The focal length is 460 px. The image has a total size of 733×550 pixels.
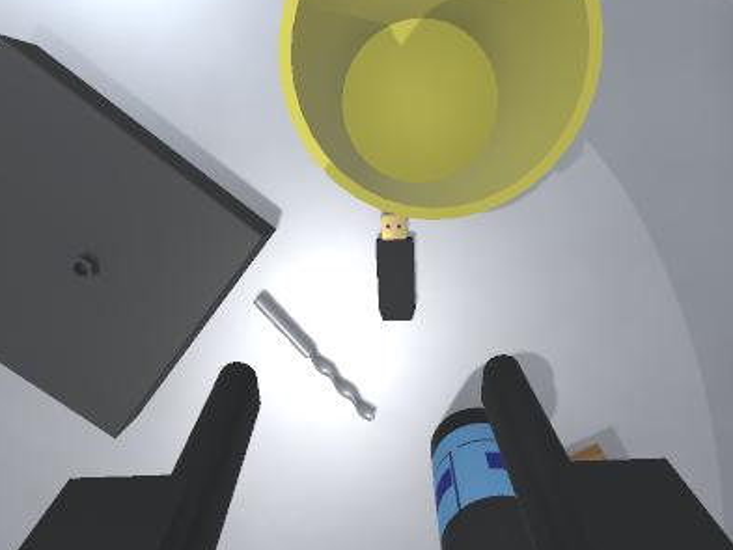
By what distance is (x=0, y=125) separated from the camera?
7.95 inches

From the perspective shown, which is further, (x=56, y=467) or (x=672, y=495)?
(x=56, y=467)

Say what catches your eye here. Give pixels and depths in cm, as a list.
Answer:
- bottle (478, 513): 17.8 cm
- mug (437, 55): 19.9 cm
- box (56, 206): 21.0 cm
- plug (396, 269): 22.2 cm
- nut (79, 271): 21.4 cm

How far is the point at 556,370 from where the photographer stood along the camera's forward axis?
237 millimetres

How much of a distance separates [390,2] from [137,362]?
197mm

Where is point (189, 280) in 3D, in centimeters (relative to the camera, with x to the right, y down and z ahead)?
(-8.1, 0.2, 21.4)

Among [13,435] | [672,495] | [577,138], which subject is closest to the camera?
[672,495]

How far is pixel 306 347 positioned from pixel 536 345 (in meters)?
0.119

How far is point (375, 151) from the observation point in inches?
8.33

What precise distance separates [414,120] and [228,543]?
0.873ft

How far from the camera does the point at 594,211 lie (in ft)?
0.706

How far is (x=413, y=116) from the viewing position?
20.6 cm

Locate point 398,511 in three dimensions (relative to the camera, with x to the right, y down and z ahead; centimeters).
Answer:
(1.9, 13.8, 26.7)

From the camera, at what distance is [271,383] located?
0.251m

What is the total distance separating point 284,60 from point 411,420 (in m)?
0.198

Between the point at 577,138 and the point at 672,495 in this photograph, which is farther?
the point at 577,138

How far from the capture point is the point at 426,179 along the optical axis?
0.213 m

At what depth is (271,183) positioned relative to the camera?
22.3cm
